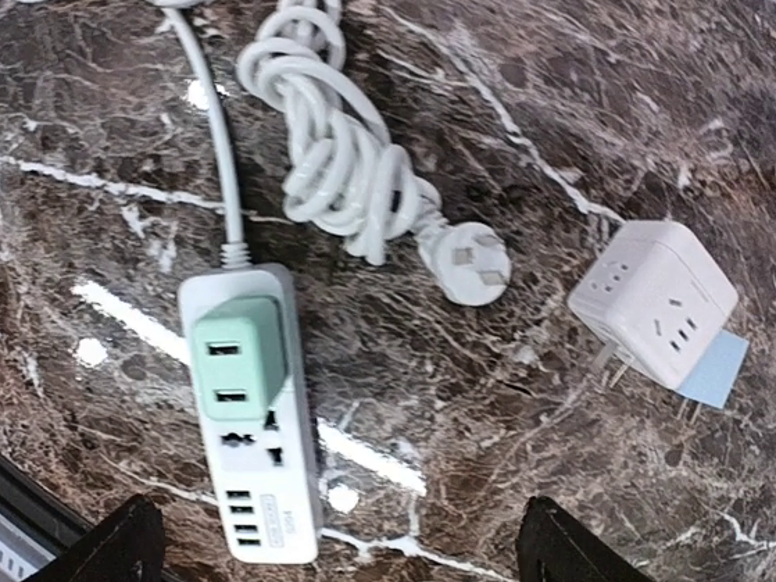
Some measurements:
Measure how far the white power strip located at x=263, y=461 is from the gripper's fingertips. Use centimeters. 13 centimeters.
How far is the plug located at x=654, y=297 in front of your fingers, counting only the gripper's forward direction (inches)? 4 inches.
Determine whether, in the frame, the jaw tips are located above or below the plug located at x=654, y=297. Below.
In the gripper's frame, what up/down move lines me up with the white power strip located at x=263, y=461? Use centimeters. Down by 8 centimeters.
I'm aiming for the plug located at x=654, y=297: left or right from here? Right.
